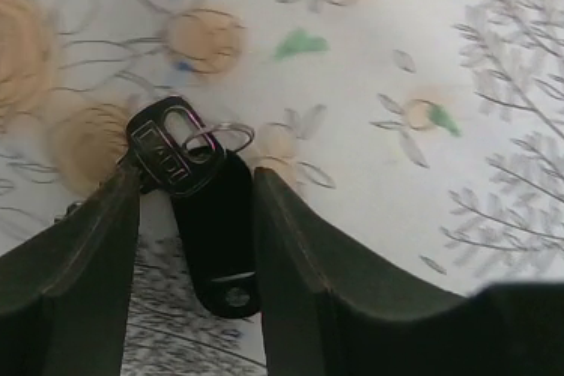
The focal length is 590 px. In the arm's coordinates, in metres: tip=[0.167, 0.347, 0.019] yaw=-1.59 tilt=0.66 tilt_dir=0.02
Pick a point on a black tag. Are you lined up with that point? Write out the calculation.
Black tag: at (217, 229)
Going straight down, the gripper lands at: (195, 179)
Error right in the picture ≈ 0.005 m
Error up in the picture ≈ -0.014 m
Picture right, in the arm's axes = (cos(yaw), sin(yaw)) = (cos(-1.59), sin(-1.59)) = (-0.019, -1.000)
Picture up, in the arm's axes = (-sin(yaw), cos(yaw)) = (1.000, -0.019)
Move = error right × picture right + error up × picture up = 0.005 × (-0.019, -1.000) + (-0.014) × (1.000, -0.019) = (-0.014, -0.005) m
New position = tip + move = (0.167, 0.347) + (-0.014, -0.005) = (0.153, 0.342) m
Distance to move = √((-0.014)² + (-0.005)²) = 0.015 m
Lined up (within 0.02 m)? 0.015 < 0.02, so yes
